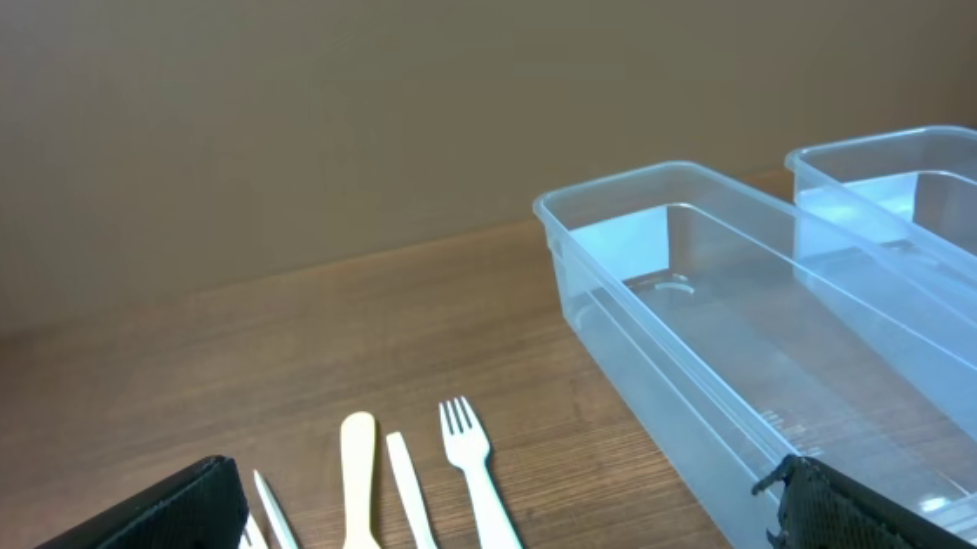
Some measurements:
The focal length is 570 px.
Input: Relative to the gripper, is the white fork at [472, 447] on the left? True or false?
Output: true
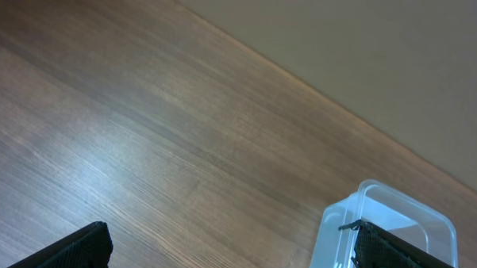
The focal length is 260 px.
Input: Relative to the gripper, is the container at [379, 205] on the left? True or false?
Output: false
